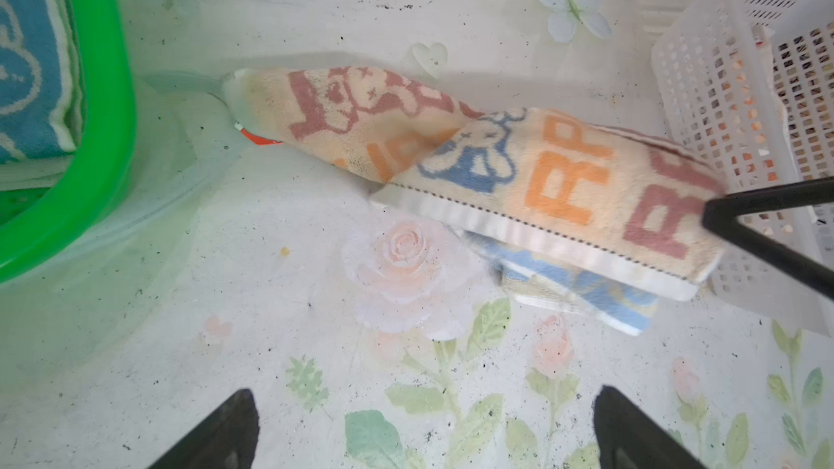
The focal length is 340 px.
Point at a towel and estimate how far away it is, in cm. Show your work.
Location: (578, 201)
Endpoints: (232, 112), (718, 257)
Apparent span = sqrt((718 - 232)^2 + (257 - 112)^2) = 507 px
Physical span: about 32.3 cm
Depth = focal length * physical span / apparent span = 340 * 32.3 / 507 = 21.7 cm
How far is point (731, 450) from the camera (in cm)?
34.3
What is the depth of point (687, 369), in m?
0.342
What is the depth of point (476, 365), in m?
0.272
